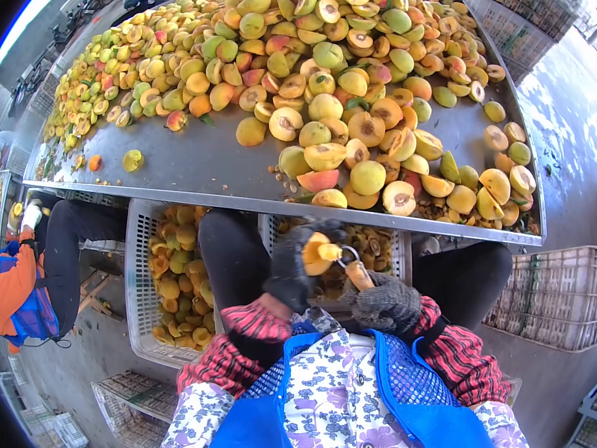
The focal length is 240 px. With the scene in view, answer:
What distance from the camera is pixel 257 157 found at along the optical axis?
1.539 feet

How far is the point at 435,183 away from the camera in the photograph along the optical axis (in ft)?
1.198

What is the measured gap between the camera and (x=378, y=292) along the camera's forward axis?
10.93 inches

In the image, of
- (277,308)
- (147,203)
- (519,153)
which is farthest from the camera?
(147,203)

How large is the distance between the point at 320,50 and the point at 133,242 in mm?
756

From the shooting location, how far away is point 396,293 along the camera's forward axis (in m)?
0.280

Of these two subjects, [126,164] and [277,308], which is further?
[126,164]

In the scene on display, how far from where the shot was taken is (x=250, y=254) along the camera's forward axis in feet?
1.312

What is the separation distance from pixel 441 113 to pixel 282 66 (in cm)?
37.8

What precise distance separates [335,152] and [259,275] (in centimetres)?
24.5

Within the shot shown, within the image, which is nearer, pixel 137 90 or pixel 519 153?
pixel 519 153

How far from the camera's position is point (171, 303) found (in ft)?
2.267

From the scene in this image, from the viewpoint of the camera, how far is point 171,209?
70.3cm

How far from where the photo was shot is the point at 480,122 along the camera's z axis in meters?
0.432

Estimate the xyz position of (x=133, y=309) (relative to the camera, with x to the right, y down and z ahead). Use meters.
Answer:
(-0.533, 0.268, 0.588)

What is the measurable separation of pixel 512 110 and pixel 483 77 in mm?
129

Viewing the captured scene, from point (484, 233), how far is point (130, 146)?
2.878ft

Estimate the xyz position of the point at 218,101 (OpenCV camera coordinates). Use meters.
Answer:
(-0.189, -0.277, 0.472)

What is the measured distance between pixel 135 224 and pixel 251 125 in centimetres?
53.1

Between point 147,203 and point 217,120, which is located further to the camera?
point 147,203

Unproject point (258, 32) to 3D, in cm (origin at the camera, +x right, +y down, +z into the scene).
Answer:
(-10.0, -41.6, 39.1)

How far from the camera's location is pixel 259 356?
313 millimetres

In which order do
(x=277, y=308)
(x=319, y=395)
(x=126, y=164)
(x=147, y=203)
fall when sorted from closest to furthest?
(x=319, y=395) < (x=277, y=308) < (x=126, y=164) < (x=147, y=203)
